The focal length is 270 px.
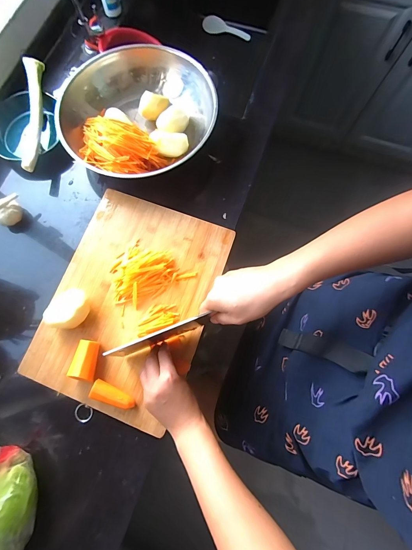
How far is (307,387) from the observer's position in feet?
1.35

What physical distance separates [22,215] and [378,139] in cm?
140.0

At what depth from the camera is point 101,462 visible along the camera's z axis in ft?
1.45

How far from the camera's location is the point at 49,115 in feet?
1.93

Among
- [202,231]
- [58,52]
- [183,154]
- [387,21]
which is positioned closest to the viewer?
[202,231]

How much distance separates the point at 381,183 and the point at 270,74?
899 mm

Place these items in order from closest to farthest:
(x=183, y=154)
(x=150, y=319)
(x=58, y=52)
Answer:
1. (x=150, y=319)
2. (x=183, y=154)
3. (x=58, y=52)

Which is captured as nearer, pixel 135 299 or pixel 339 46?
pixel 135 299

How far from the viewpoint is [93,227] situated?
51.3cm

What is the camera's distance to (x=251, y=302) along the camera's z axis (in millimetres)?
342

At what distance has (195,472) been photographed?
13.47 inches

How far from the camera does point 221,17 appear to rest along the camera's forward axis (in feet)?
3.05

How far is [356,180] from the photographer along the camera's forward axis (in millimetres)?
1577

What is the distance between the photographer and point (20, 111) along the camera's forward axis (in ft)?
1.88

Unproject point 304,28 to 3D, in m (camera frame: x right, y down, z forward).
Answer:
(0.328, -0.831, 0.951)

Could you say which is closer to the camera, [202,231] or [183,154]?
[202,231]

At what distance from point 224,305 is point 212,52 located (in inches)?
41.33

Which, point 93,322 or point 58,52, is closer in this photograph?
point 93,322

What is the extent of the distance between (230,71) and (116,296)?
1.01 metres

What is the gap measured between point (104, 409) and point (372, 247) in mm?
440

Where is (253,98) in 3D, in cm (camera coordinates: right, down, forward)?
(10.3, -39.4, 62.3)

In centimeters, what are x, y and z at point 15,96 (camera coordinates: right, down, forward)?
(-41.4, -38.5, 56.8)

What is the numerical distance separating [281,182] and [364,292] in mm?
1365
